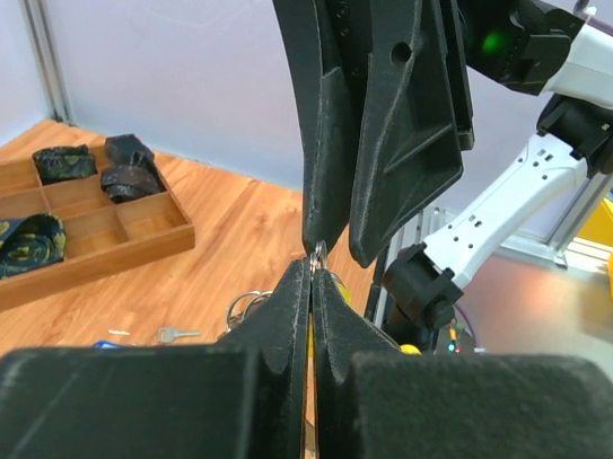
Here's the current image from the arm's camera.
In this photo, of the point at (395, 297) and the point at (384, 212), the more distant one is the point at (395, 297).
Measured point to point, the point at (384, 212) and the point at (167, 10) are 0.725 m apart.
The camera is separated from the point at (312, 15) by 0.182 m.
The straight-line distance between the point at (395, 297) and the point at (187, 41) is 0.565 m.
The z-distance from the camera to the point at (167, 10) is 0.735 m.
Taking depth into account, the point at (312, 15) and the point at (105, 128) are 0.871 m apart.
